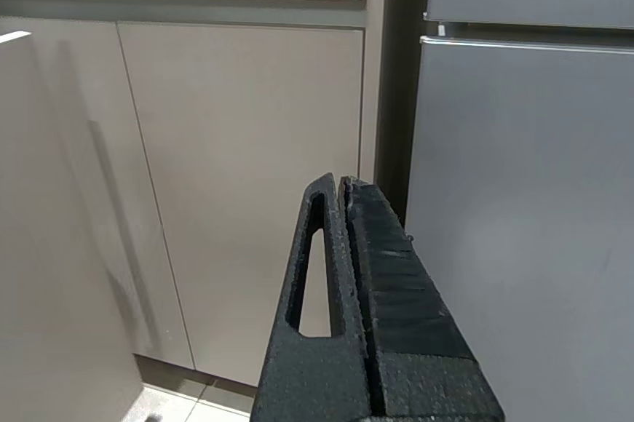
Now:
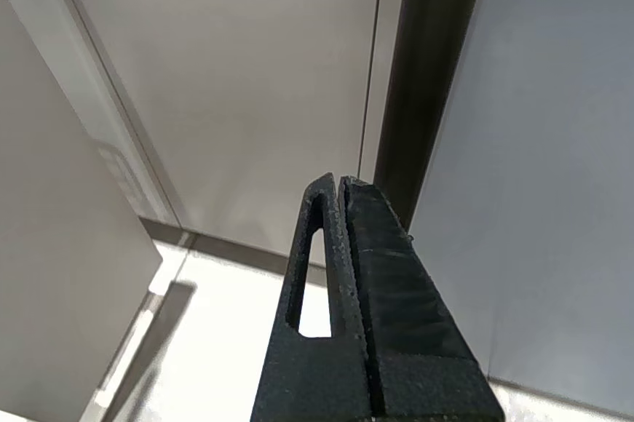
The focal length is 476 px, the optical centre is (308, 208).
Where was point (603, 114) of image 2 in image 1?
[501, 225]
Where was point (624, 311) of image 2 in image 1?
[580, 411]
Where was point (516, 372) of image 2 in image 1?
out of view
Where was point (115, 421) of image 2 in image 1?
out of view
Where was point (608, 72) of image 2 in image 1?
[494, 196]
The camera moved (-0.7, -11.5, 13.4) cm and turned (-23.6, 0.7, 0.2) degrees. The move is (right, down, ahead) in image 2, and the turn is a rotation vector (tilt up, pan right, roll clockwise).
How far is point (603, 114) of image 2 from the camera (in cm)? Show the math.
Same point in image 1: (501, 225)
Lens distortion: small
With the camera's turn undone = (501, 225) rotated by (23.6, -0.7, -0.2) degrees = (508, 20)
Disparity in x = 508 - 603 = -95 px
Pixels from centre = 508 - 308 = 200 px
Depth = (focal length * move right - pixels from centre * move ahead) / disparity = (476 * (-0.7) - 200 * 13.4) / (-95) = (-333.2 - 2680) / (-95) = -3013.2 / (-95) = 31.7 cm
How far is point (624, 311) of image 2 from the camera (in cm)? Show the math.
Same point in image 1: (580, 411)
Lens distortion: small
With the camera's turn undone = (580, 411) rotated by (23.6, -0.7, -0.2) degrees = (551, 202)
Disparity in y = 202 - 311 = -109 px
Pixels from centre = 202 - 208 = -6 px
Depth = (focal length * move down - pixels from centre * move ahead) / disparity = (476 * (-11.5) - (-6) * 13.4) / (-109) = (-5474 - (-80.4)) / (-109) = -5393.6 / (-109) = 49.5 cm
